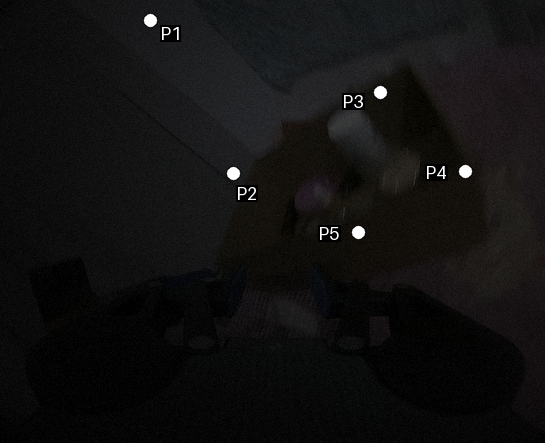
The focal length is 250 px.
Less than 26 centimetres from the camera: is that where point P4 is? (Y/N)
Y

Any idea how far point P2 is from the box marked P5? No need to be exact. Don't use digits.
One hundred thirteen centimetres

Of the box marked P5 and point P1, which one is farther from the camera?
Point P1

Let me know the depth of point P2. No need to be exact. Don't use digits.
One hundred twenty-eight centimetres

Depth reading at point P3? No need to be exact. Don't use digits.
Thirty-one centimetres

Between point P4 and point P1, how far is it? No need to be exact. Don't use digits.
One hundred thirty-six centimetres

